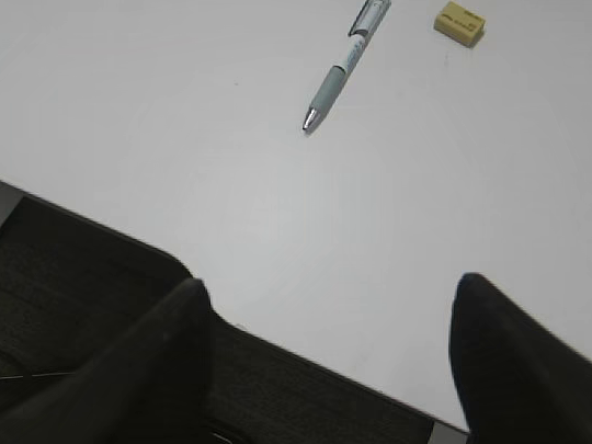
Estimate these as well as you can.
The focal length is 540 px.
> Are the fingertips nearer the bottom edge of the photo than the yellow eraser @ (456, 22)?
Yes.
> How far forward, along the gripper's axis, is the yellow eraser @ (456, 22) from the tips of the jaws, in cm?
The approach depth from the fingertips to the yellow eraser @ (456, 22) is about 31.3 cm.
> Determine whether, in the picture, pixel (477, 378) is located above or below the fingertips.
Pixel (477, 378) appears below the fingertips in the picture.
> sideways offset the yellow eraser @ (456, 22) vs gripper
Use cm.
The TCP must translate sideways to align with the yellow eraser @ (456, 22), by 9.4 cm right.
